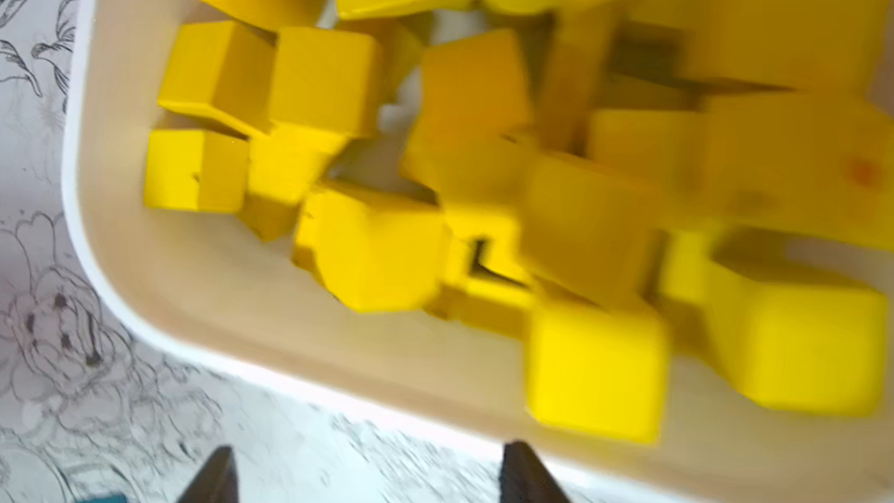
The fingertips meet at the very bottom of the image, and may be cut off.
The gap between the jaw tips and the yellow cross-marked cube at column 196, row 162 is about 4 inches.
